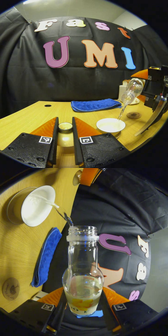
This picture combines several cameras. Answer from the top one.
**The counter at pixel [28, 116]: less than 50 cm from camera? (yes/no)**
yes

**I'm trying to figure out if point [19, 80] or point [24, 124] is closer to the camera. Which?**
point [24, 124]

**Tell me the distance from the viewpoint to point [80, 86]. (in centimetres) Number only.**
65.8

